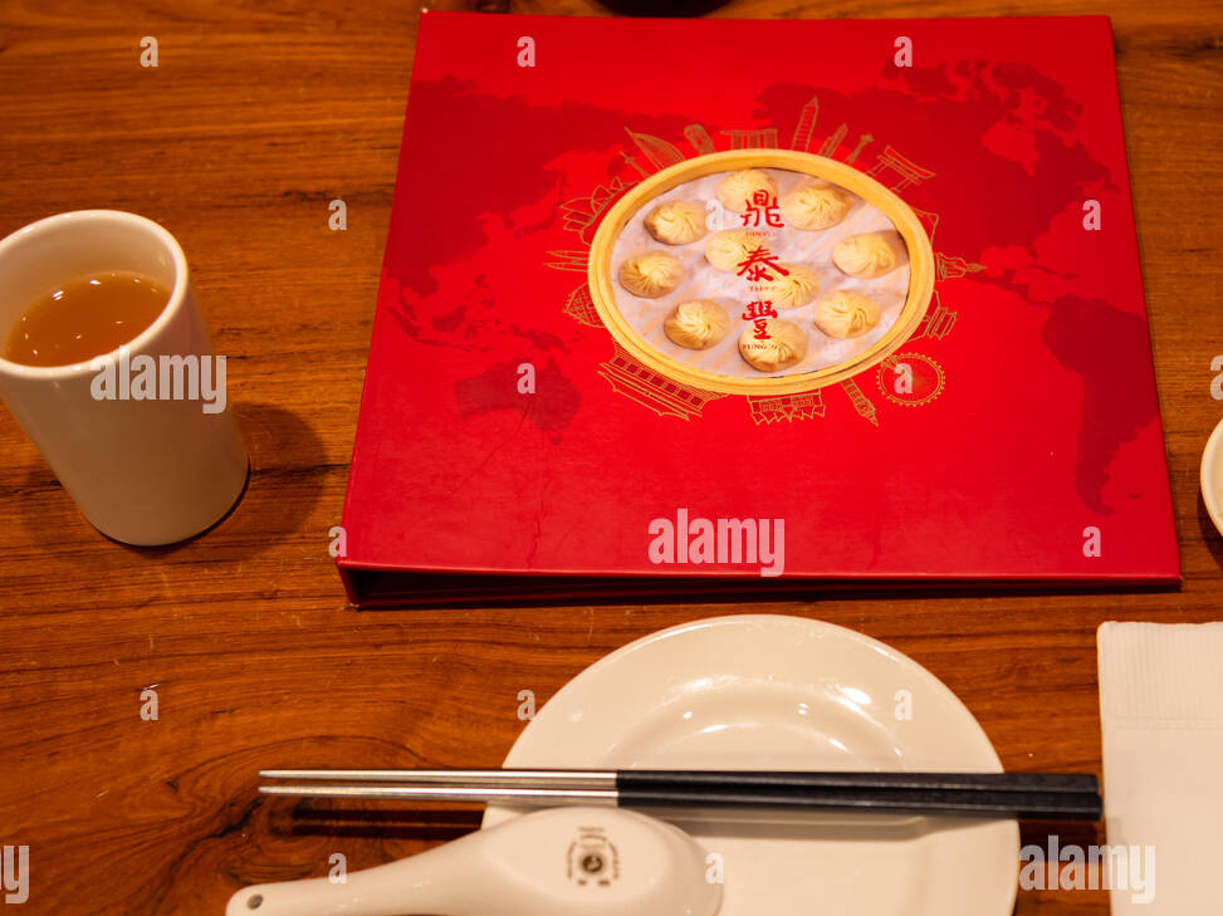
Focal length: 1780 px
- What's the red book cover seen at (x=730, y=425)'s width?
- ~0.249 m
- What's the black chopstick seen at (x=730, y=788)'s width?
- ~0.010 m
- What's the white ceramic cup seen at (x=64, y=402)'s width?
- ~0.059 m
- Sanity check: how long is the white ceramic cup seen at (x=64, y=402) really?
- ~0.101 m
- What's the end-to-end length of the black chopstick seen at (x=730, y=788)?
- ~0.226 m
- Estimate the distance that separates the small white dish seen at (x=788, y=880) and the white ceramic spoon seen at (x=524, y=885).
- ~0.074 m
